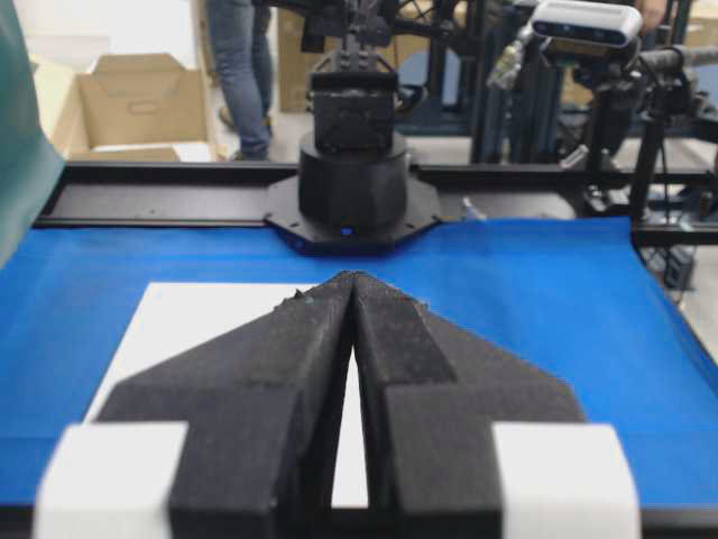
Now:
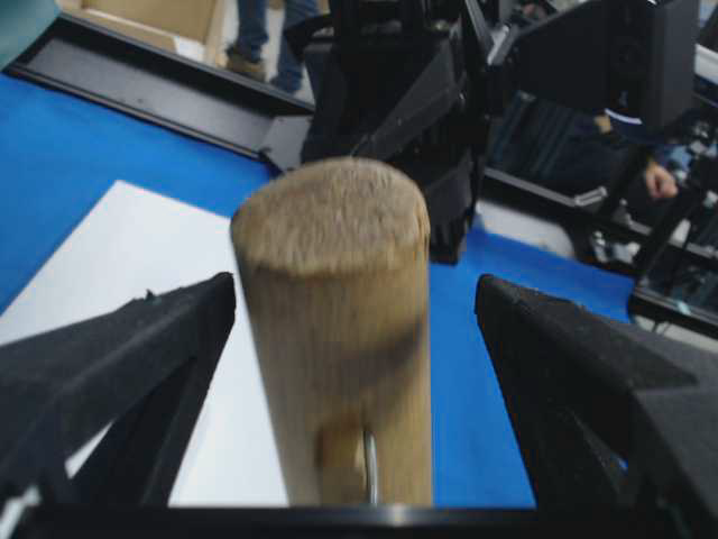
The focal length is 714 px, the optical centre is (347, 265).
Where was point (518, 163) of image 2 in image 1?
[524, 148]
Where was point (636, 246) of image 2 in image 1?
[629, 186]
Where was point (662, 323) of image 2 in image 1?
[673, 247]
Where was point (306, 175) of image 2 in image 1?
moved
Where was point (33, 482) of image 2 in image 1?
on the gripper
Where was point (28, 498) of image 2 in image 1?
moved
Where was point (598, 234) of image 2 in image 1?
[592, 187]
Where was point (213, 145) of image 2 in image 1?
[223, 227]
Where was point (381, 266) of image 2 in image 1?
moved
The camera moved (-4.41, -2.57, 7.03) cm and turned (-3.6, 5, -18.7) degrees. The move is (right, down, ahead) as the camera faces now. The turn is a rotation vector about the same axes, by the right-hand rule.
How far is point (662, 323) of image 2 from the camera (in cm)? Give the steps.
In image 1: (673, 247)
Lens distortion: small
Corrected for the turn = (673, 247) rotated by (3.6, -5, 18.7) degrees = (597, 296)
Shift in x = 597 - 662 = -65 px
Pixels from centre = 597 - 347 = 250 px
Depth = (focal length * move right - pixels from centre * move ahead) / shift = (714 * (-4.41) - 250 * 7.03) / (-65) = (-3148.74 - 1757.5) / (-65) = -4906.24 / (-65) = 75.5 cm
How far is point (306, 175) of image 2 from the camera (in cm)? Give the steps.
In image 1: it moved, so can't triangulate
Depth ≈ 15.5 cm
